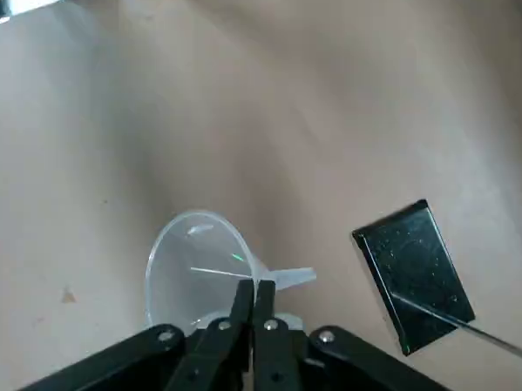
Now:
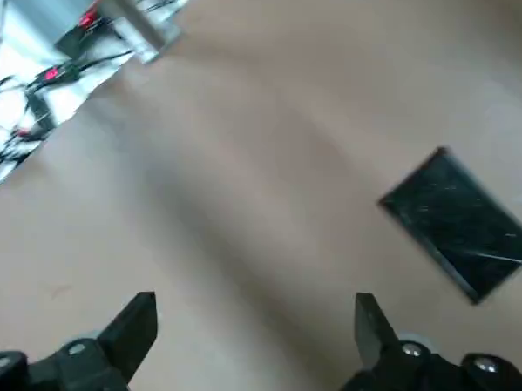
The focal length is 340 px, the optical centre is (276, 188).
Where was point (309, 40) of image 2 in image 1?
[338, 49]
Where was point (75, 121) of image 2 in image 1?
[35, 19]
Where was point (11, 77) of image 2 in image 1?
out of view
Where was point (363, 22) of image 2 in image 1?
[393, 54]
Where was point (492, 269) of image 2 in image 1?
[430, 326]
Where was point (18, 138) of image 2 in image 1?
out of view
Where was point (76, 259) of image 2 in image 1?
out of view
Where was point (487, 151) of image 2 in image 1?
[457, 218]
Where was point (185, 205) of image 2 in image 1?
[148, 170]
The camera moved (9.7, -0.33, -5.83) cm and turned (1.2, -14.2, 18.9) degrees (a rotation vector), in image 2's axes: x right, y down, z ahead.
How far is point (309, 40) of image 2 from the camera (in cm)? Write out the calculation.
Match in image 1: (338, 49)
Lens distortion: small
Corrected for the turn = (338, 49) rotated by (-1.2, 14.2, -18.9) degrees = (377, 22)
Parallax in x = 377 - 309 = 68 px
Pixels from centre = 377 - 276 = 101 px
Depth = (focal length · move right - pixels from centre · move ahead) / parallax = (340 · 9.7 - 101 · (-5.83)) / 68 = (3298 - (-588.83)) / 68 = 3886.83 / 68 = 57.2 cm
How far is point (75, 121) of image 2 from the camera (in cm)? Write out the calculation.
Match in image 1: (35, 19)
Lens distortion: small
Corrected for the turn = (35, 19) rotated by (-1.2, 14.2, -18.9) degrees = (112, 112)
Parallax in x = 112 - 75 = 37 px
Pixels from centre = 112 - 276 = -164 px
Depth = (focal length · move right - pixels from centre · move ahead) / parallax = (340 · 9.7 - (-164) · (-5.83)) / 37 = (3298 - 956.12) / 37 = 2341.88 / 37 = 63.3 cm
